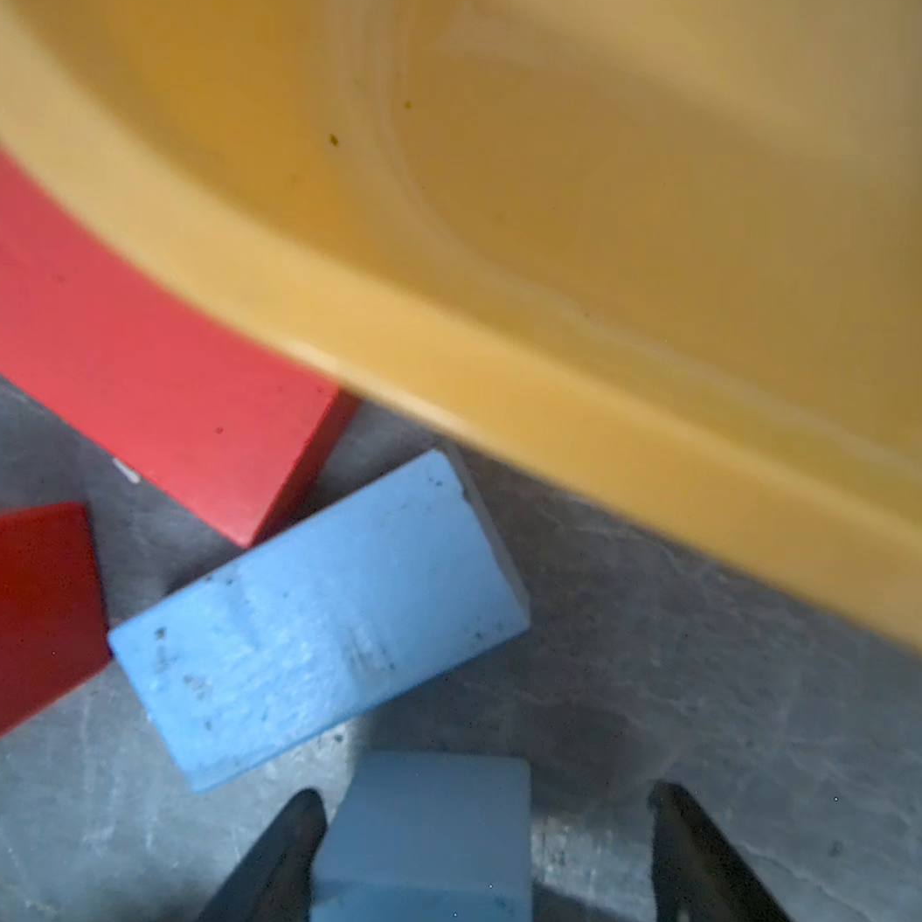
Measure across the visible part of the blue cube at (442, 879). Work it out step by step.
Actual size: about 2.9 cm
Endpoints: (311, 879), (532, 879)
Apparent size = 532 - 311 = 221 px
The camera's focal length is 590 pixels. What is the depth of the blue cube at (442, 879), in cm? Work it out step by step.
Distance from the camera = focal length * actual size / apparent size = 590 * 2.9 / 221 = 7.7 cm
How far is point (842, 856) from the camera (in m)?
0.103
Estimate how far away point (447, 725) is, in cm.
10.5
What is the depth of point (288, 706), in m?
0.090
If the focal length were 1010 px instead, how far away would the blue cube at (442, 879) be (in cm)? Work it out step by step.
Distance from the camera = focal length * actual size / apparent size = 1010 * 2.9 / 221 = 13.3 cm
